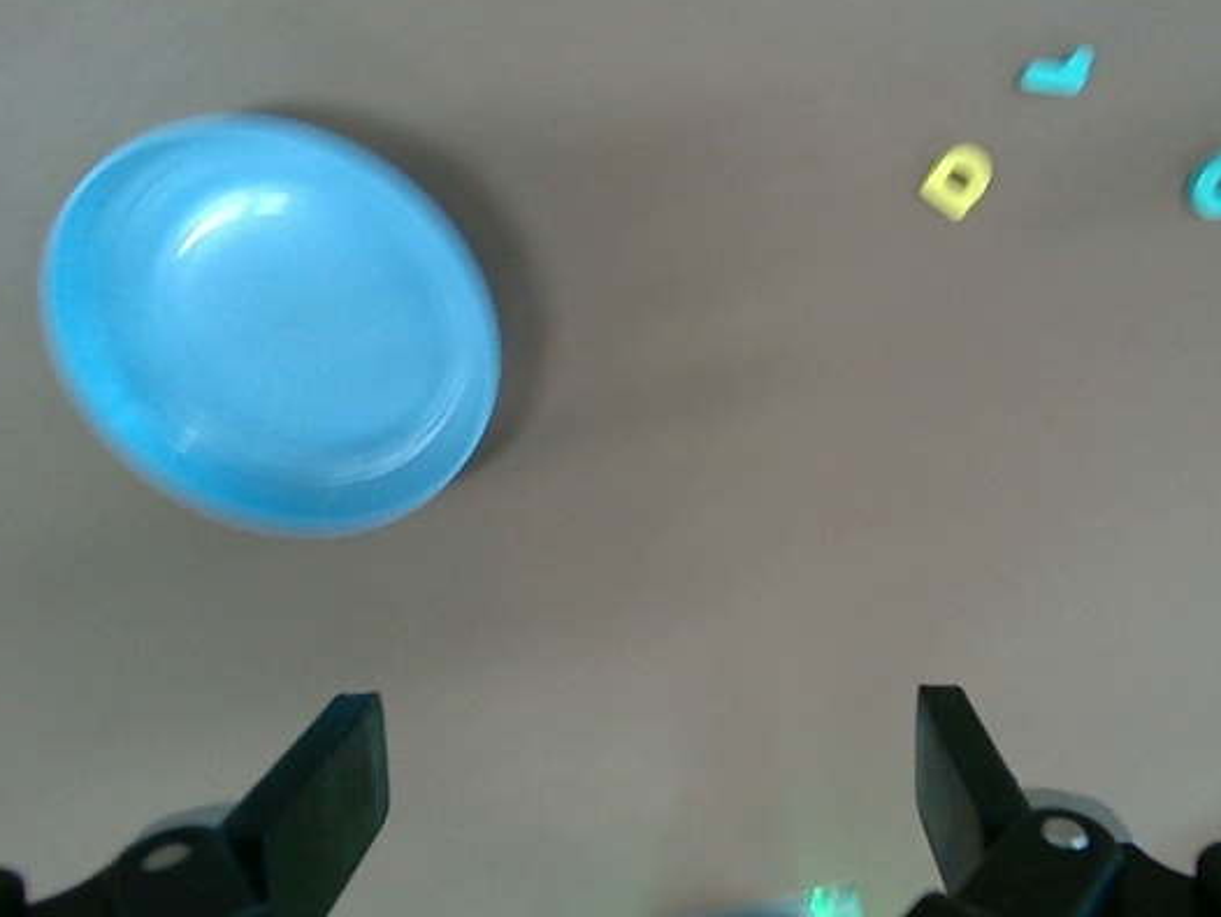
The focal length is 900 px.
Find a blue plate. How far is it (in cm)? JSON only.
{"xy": [270, 314], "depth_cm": 41.5}
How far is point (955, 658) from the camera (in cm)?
51.0
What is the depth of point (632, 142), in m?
0.387
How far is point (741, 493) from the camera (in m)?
0.462
